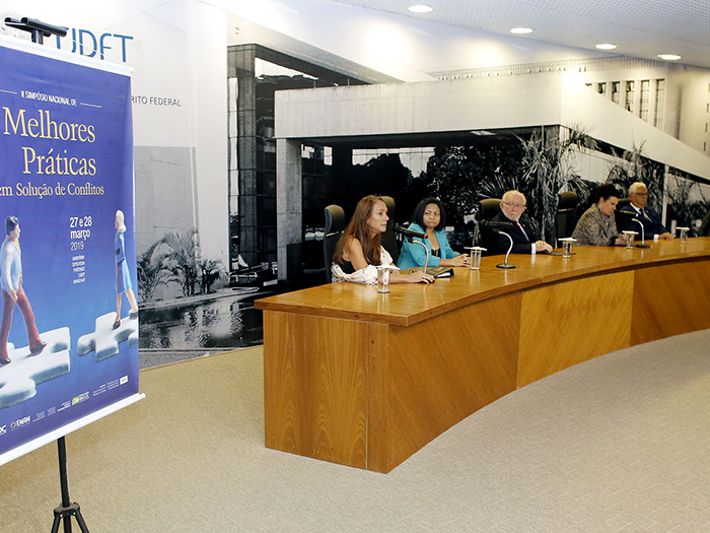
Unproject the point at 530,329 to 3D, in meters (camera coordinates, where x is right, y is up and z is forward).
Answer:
(1.15, -0.41, 4.24)

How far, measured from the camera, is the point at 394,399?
3017 mm

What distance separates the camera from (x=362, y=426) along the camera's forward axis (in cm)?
306

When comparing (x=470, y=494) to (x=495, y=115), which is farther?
(x=495, y=115)

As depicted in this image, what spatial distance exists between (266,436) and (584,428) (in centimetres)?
173

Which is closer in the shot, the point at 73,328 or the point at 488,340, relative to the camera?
the point at 73,328

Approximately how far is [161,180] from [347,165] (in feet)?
6.62

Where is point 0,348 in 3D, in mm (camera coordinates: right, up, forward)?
(-982, -228, 1829)

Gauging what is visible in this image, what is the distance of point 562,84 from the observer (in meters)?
7.06

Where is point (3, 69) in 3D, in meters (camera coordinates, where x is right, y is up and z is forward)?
(-0.95, 0.53, 1.79)

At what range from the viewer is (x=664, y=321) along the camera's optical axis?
5.55m

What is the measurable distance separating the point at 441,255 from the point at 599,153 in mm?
3668

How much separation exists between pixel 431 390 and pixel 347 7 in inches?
159

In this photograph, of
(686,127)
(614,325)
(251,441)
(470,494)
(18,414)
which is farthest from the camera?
(686,127)

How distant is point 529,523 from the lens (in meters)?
2.56

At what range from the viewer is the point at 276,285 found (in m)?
5.88

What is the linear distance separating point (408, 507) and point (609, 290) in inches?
115

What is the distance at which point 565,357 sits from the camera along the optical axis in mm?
4653

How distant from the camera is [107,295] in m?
2.19

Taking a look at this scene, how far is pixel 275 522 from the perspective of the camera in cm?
259

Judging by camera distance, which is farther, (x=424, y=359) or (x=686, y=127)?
(x=686, y=127)

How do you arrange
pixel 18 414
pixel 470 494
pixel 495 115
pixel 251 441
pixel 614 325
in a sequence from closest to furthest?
pixel 18 414, pixel 470 494, pixel 251 441, pixel 614 325, pixel 495 115

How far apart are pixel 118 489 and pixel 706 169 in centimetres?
877
